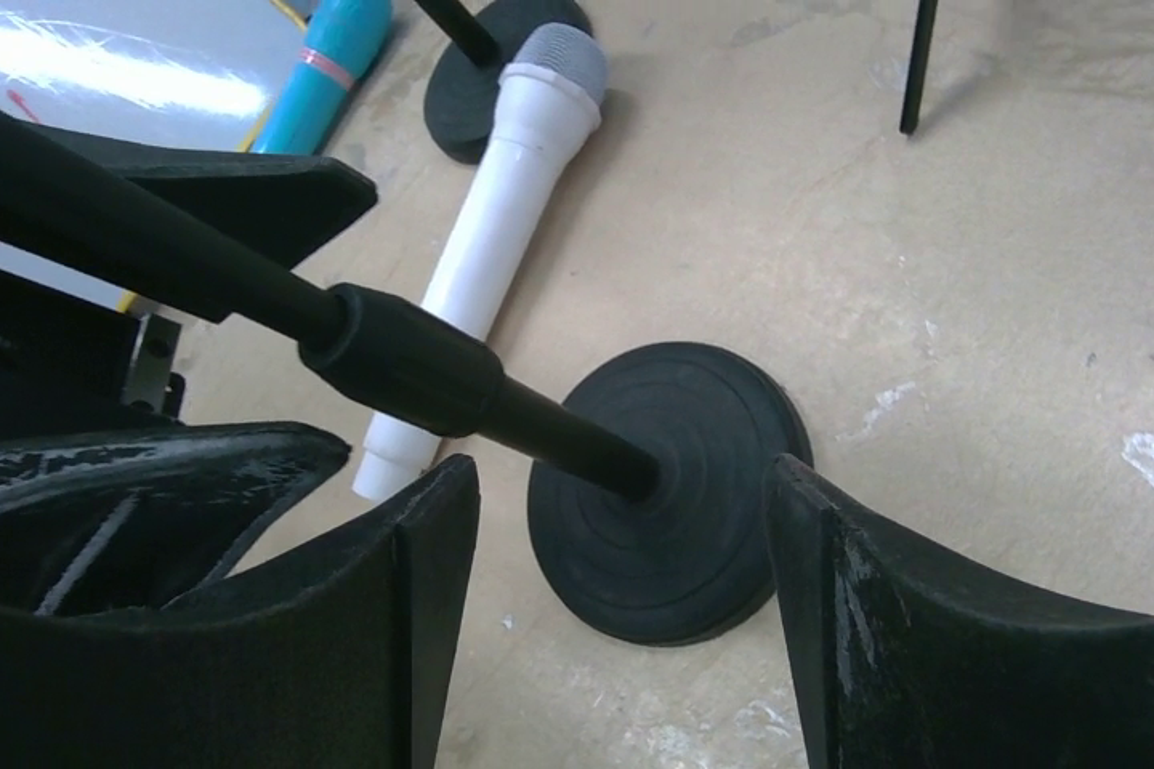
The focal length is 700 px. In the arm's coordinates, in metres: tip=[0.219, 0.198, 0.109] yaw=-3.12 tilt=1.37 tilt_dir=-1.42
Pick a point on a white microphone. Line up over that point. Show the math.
White microphone: pixel (547, 116)
Where the gripper would land: (784, 552)
Error right in the picture ≈ -0.075 m
Error up in the picture ≈ 0.194 m
Picture right, in the arm's axes = (cos(yaw), sin(yaw)) = (cos(-3.12), sin(-3.12)) = (-1.000, -0.022)
Picture up, in the arm's axes = (-sin(yaw), cos(yaw)) = (0.022, -1.000)
Move = error right × picture right + error up × picture up = -0.075 × (-1.000, -0.022) + 0.194 × (0.022, -1.000) = (0.079, -0.192) m
Target = tip + move = (0.219, 0.198) + (0.079, -0.192) = (0.298, 0.006) m
Distance to move = √(0.079² + (-0.192)²) = 0.208 m
Lined up before the move (within 0.02 m)? 0.208 ≥ 0.02, so no
